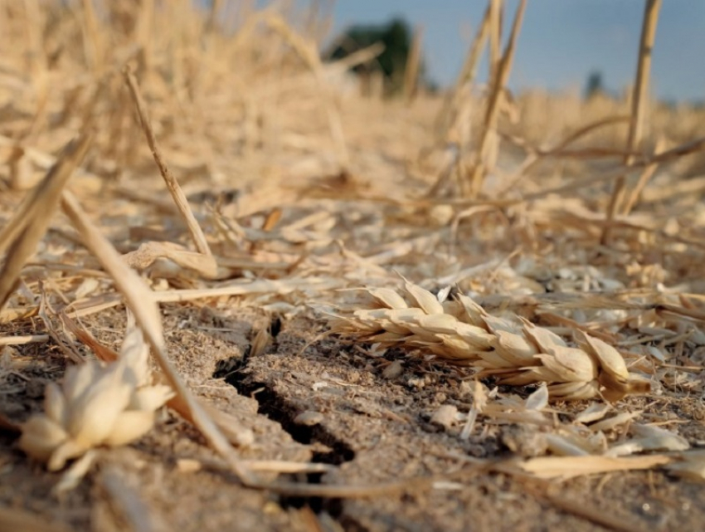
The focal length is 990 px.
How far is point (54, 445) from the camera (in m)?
0.181
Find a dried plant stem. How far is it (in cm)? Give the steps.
Pixel: (148, 326)
Edges: (66, 192), (248, 483)
Size in pixels = √((248 − 66)² + (483 − 192)²) = 343 px
Actual size ≈ 6.5 cm
Depth = focal length × actual size / size in pixels = 990 × 6.5 / 343 = 18.8 cm
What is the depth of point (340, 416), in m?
0.217
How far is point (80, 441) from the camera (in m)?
0.181
